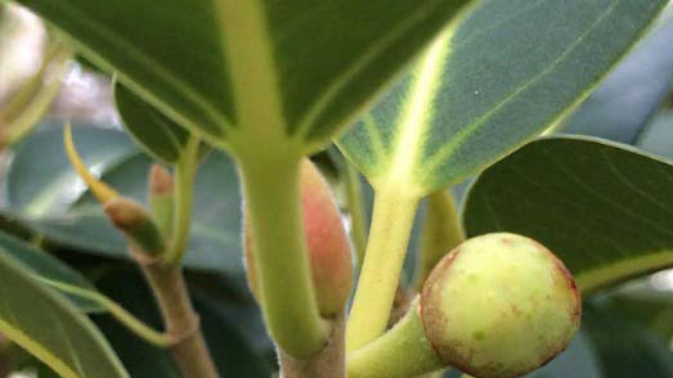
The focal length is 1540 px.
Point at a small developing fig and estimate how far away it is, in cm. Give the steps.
Position in the image: (478, 318)
Endpoints: (349, 374), (570, 274)
Apparent span = sqrt((570 - 349)^2 + (374 - 274)^2) = 243 px
Real span: about 2.8 cm
Distance = focal length * real span / apparent span = 1540 * 2.8 / 243 = 17.7 cm
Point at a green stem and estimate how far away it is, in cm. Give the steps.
Position in the image: (282, 252)
Endpoints: (261, 152), (300, 358)
Apparent span = sqrt((300 - 261)^2 + (358 - 152)^2) = 210 px
Real span: about 2.3 cm
Distance = focal length * real span / apparent span = 1540 * 2.3 / 210 = 16.9 cm
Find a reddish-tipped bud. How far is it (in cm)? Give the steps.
Position in the image: (318, 244)
Endpoints: (305, 160), (328, 315)
Apparent span = sqrt((328 - 305)^2 + (315 - 160)^2) = 157 px
Real span: about 1.9 cm
Distance = focal length * real span / apparent span = 1540 * 1.9 / 157 = 18.6 cm
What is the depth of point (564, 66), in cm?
22.9
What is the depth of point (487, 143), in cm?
22.8
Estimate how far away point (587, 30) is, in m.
0.229
